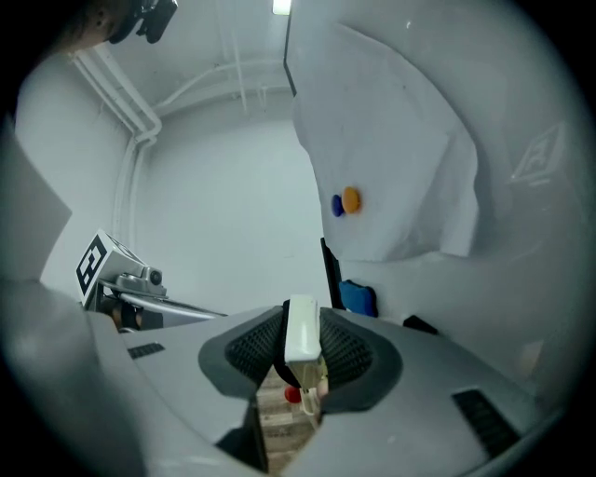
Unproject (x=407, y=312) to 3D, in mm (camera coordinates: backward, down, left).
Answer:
(-88, 59, -86)

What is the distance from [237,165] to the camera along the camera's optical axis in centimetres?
144.2

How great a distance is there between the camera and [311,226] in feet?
4.88

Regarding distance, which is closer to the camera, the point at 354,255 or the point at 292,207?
the point at 354,255

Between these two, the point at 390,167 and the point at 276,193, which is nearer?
the point at 390,167

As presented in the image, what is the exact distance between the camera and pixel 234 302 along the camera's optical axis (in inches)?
51.45

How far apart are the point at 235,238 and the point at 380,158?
147.1 centimetres

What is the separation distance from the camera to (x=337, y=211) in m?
0.18

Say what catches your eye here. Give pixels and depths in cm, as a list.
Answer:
- slim white rectangular eraser (301, 326): 9.7 cm

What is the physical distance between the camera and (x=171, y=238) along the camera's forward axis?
50.38 inches

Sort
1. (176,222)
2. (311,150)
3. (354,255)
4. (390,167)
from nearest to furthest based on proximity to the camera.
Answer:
(390,167), (354,255), (311,150), (176,222)

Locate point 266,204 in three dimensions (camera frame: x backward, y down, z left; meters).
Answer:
(-1.447, -0.356, 0.336)

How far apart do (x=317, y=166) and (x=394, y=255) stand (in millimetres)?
194

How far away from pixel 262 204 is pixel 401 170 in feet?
4.83

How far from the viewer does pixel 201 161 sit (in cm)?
138.8

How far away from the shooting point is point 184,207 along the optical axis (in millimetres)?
1325

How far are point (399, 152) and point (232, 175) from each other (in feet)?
5.59

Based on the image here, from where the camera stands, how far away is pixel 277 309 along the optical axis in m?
0.10
